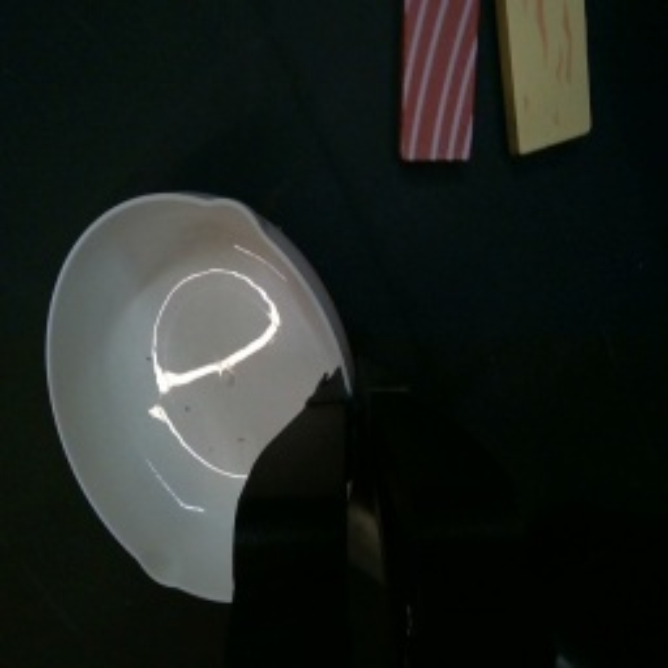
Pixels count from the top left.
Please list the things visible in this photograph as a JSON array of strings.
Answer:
["white bowl-like container", "red piece with pale stripes", "yellow piece with orange markings", "black gripper", "dark surface"]
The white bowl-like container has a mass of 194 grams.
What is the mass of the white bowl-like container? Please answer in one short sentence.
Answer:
The white bowl-like container has a mass of 194 grams.
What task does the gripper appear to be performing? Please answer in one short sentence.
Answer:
The gripper appears to be grasping or releasing a container by its rim.
Checking: how far is the red striped strip @ 439,79 from my camera right now? A rough figure will do.
Answer:
14 centimeters.
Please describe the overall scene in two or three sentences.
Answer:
A glossy white bowl-like container rests on a dark surface, with bright reflections on its interior. A black gripper extends from the lower part of the view and overlaps the container's right side. Near the top right are a red piece with pale stripes and a yellow piece with orange markings.
